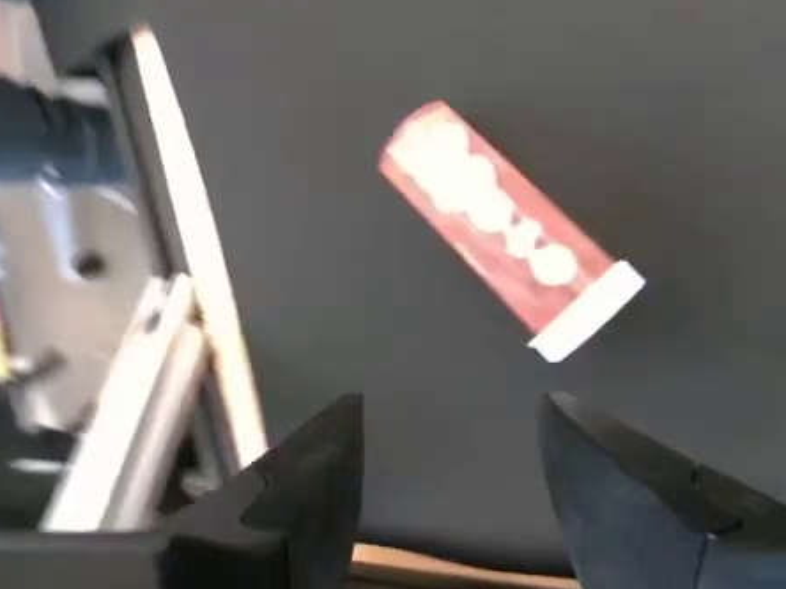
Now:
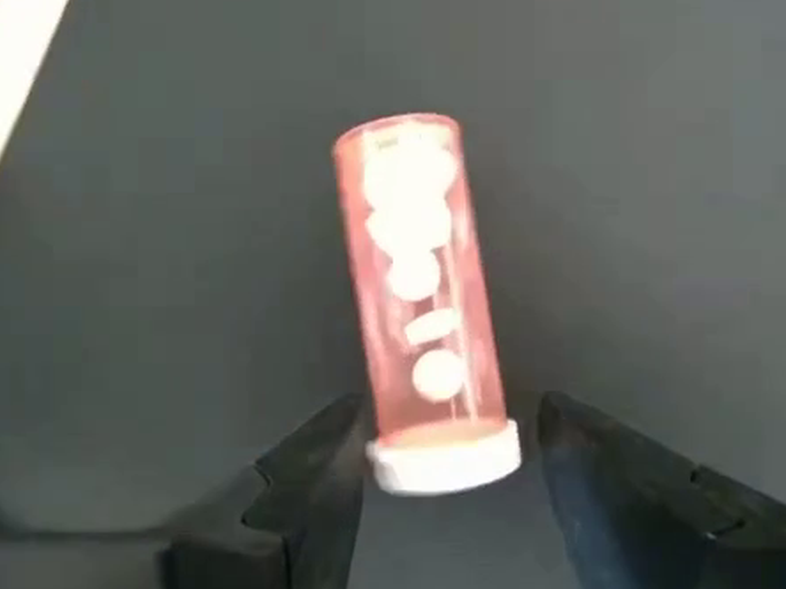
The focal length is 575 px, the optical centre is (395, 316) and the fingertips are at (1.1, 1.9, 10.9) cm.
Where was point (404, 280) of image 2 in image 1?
[487, 219]
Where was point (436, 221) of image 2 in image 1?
[478, 170]
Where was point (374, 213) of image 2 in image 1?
[431, 193]
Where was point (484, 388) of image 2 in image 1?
[584, 256]
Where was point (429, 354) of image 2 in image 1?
[536, 255]
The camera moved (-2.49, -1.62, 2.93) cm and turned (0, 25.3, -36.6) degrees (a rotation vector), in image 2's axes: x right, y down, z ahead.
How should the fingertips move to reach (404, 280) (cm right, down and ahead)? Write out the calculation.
Match in image 1: (487, 219)
Lens distortion: small
With the camera's turn undone = (487, 219) rotated by (0, -25.3, 36.6) degrees = (287, 213)
Disparity in x = 287 - 404 = -117 px
Pixels from centre = 287 - 395 = -108 px
Depth = (focal length * move right - pixels from centre * move ahead) / disparity = (575 * (-2.49) - (-108) * 2.93) / (-117) = (-1431.75 - (-316.44)) / (-117) = -1115.31 / (-117) = 9.5 cm
Right of the camera = (x - centre x) * depth / focal length = (404 - 395) * 9.5 / 575 = 0.1 cm
Down from the camera = (y - centre y) * depth / focal length = (280 - 316) * 9.5 / 575 = -0.6 cm
Offset = (right, down, depth) - fingertips = (0.1, -0.6, 9.5) - (1.1, 1.9, 10.9) = (-1.0, -2.5, -1.4) cm
Between the fingers? no
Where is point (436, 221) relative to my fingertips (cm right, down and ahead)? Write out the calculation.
Match in image 1: (478, 170)
Lens distortion: small
With the camera's turn undone = (478, 170) rotated by (0, -25.3, 36.6) degrees = (309, 169)
Disparity in x = 309 - 436 = -127 px
Pixels from centre = 309 - 395 = -86 px
Depth = (focal length * move right - pixels from centre * move ahead) / disparity = (575 * (-2.49) - (-86) * 2.93) / (-127) = (-1431.75 - (-251.98)) / (-127) = -1179.77 / (-127) = 9.3 cm
Right of the camera = (x - centre x) * depth / focal length = (436 - 395) * 9.3 / 575 = 0.7 cm
Down from the camera = (y - centre y) * depth / focal length = (221 - 316) * 9.3 / 575 = -1.5 cm
Offset = (right, down, depth) - fingertips = (0.7, -1.5, 9.3) - (1.1, 1.9, 10.9) = (-0.4, -3.4, -1.6) cm
Between the fingers? no
